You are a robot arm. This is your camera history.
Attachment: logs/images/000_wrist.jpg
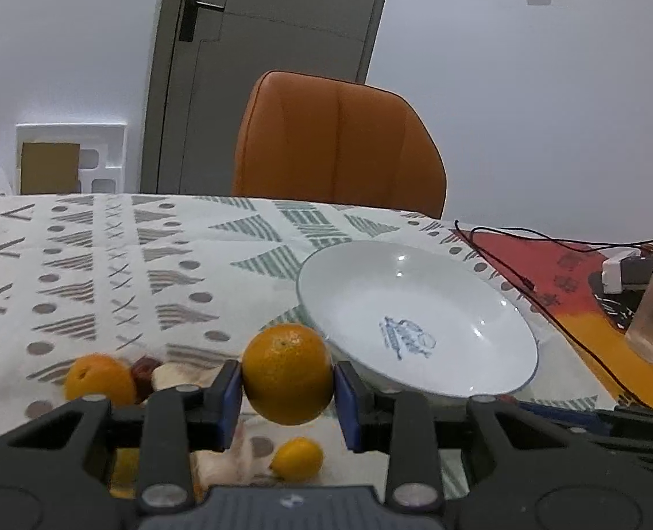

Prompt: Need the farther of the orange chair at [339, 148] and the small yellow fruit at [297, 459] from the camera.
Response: orange chair

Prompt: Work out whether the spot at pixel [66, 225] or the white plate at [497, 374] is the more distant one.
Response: spot at pixel [66, 225]

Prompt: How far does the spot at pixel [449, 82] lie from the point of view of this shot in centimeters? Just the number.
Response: 128.9

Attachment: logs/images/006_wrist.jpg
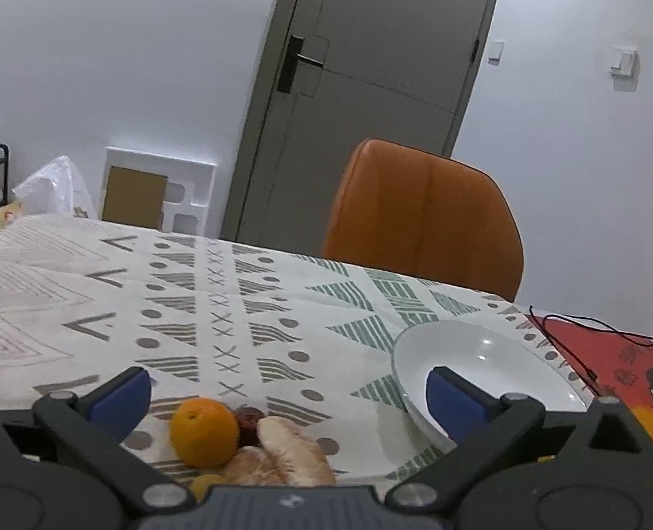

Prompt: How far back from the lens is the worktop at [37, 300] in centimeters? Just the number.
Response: 30.7

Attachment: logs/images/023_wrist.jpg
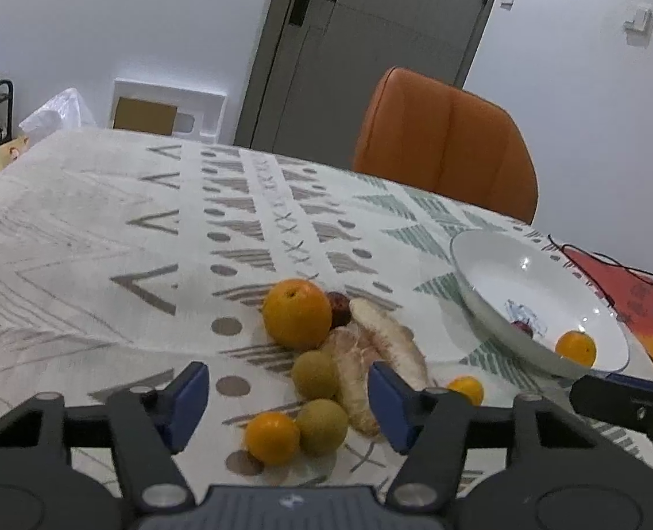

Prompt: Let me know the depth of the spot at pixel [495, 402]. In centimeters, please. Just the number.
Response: 26.6

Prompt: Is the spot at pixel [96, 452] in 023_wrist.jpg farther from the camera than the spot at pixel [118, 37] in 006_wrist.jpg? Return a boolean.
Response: False

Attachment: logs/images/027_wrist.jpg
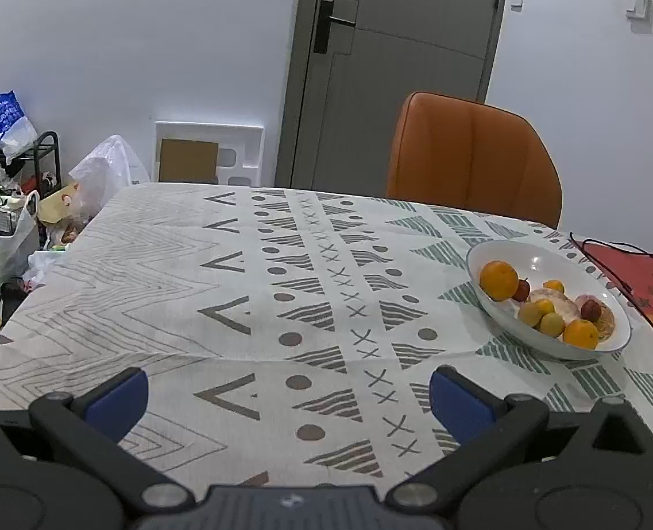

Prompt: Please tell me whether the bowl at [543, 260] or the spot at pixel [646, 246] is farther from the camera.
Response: spot at pixel [646, 246]

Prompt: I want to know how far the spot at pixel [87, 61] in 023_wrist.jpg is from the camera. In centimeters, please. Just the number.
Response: 135.3

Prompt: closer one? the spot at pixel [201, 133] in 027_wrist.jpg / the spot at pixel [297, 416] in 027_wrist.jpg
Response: spot at pixel [297, 416] in 027_wrist.jpg

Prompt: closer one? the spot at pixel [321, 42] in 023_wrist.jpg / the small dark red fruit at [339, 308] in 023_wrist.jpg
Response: small dark red fruit at [339, 308] in 023_wrist.jpg

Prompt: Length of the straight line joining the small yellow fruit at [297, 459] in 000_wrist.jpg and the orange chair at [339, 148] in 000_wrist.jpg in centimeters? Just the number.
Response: 71.7

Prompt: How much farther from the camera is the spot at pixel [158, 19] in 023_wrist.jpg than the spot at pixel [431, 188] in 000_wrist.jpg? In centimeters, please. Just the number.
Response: 46.5

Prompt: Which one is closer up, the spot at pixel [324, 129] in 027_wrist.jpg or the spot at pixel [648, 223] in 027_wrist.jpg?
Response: spot at pixel [648, 223] in 027_wrist.jpg

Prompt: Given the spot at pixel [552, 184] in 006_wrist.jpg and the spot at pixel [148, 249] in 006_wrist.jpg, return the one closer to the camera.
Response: spot at pixel [148, 249] in 006_wrist.jpg

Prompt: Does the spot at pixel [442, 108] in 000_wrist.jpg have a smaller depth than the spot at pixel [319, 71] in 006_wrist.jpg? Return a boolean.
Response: True

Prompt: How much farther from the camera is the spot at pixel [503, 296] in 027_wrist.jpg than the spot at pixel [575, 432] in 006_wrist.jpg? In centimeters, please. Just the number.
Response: 35.5

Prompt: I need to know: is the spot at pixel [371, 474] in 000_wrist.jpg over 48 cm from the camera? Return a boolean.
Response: False

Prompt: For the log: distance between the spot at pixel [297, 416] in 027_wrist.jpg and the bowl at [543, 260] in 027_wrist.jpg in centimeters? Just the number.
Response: 37.8

